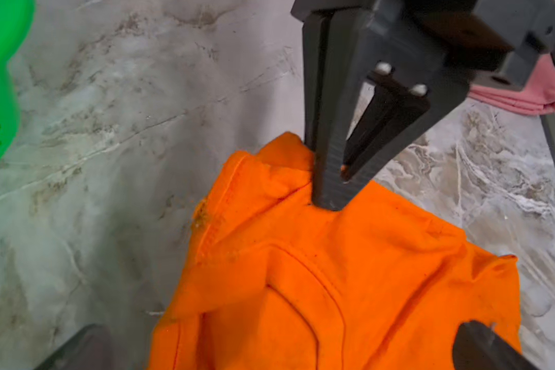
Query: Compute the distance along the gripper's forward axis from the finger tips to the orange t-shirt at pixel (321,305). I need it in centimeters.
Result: Approximately 4.8 cm.
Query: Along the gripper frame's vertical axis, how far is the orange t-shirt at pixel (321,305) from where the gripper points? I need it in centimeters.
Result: 4.6 cm down.
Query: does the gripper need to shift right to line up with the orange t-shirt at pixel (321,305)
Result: Yes.
